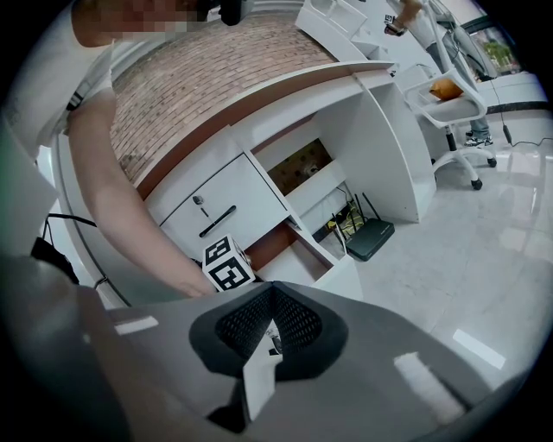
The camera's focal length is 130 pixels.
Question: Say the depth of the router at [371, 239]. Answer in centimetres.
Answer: approx. 57.4 centimeters

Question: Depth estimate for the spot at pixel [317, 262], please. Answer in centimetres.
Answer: approx. 35.6 centimeters

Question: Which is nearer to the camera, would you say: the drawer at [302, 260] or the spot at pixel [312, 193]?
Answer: the drawer at [302, 260]

